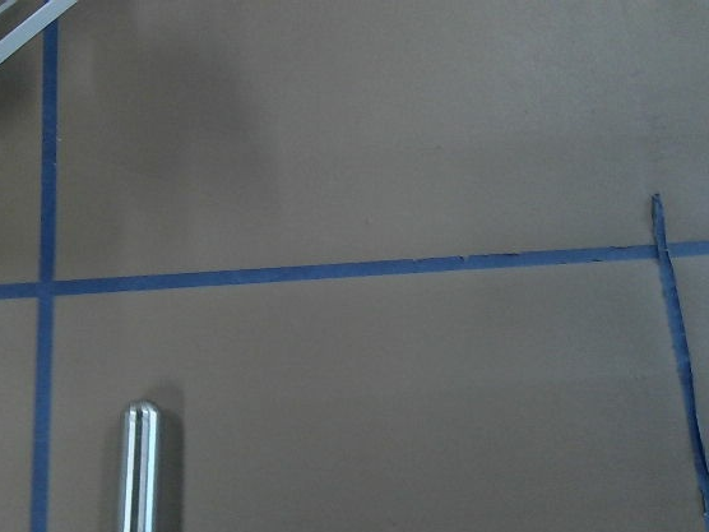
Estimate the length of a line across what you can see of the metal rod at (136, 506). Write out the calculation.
Physical size ≈ 2.0 cm
Opposite edges: (118, 505), (154, 507)
Size in pixels = √((154 - 118)² + (507 - 505)²) = 36 px
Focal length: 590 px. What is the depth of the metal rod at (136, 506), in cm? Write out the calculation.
Distance = focal length × physical size / size in pixels = 590 × 2.0 / 36 = 32.8 cm
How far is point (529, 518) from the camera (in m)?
0.355
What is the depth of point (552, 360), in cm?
37.4
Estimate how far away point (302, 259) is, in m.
0.380
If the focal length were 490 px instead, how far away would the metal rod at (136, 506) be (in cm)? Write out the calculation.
Distance = focal length × physical size / size in pixels = 490 × 2.0 / 36 = 27.2 cm
